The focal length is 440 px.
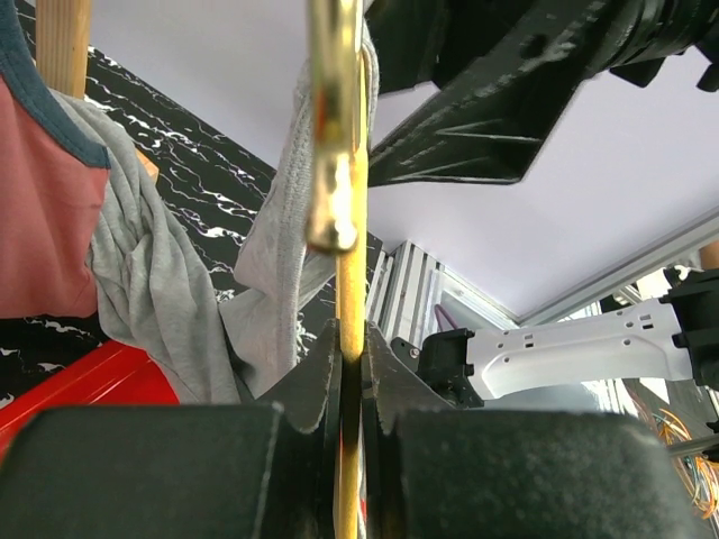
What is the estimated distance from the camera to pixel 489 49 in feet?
0.657

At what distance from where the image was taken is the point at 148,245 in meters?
0.376

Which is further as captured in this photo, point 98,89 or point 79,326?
point 98,89

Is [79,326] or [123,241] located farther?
[79,326]

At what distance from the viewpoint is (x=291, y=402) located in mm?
78

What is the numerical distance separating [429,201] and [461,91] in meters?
0.565

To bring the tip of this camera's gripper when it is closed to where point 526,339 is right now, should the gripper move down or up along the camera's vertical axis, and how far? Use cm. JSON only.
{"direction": "down", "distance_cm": 4.9}

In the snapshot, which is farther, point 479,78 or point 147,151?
point 147,151

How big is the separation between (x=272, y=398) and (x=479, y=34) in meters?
0.194

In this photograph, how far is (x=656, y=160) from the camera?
60.2cm

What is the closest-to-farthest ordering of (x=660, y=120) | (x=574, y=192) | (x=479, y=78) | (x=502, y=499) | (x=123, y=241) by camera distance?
(x=502, y=499)
(x=479, y=78)
(x=123, y=241)
(x=660, y=120)
(x=574, y=192)

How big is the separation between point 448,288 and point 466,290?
0.146ft

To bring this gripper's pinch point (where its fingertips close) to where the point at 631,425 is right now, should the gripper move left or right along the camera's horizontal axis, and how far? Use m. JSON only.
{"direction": "right", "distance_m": 0.023}

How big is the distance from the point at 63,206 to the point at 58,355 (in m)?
0.199

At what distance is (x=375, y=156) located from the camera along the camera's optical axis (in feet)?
0.562

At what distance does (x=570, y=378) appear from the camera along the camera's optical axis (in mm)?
426

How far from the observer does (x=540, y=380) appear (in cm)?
43.7

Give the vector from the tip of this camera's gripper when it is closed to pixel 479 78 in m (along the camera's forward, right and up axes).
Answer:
(0.011, 0.045, 0.092)

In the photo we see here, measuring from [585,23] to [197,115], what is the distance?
0.627 meters

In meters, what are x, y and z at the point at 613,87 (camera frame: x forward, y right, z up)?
(0.551, 0.322, 0.238)

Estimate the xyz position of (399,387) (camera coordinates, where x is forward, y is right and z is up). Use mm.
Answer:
(87, 8, -23)

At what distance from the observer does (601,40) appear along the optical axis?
0.152 meters

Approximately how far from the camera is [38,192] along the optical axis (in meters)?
0.245

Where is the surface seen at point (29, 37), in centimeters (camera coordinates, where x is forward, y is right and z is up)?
(56.4, -43.0, 30.7)

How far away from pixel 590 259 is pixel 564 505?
80.4cm

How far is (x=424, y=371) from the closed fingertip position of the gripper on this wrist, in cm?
36.2

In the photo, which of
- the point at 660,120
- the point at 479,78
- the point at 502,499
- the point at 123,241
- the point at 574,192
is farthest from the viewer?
the point at 574,192
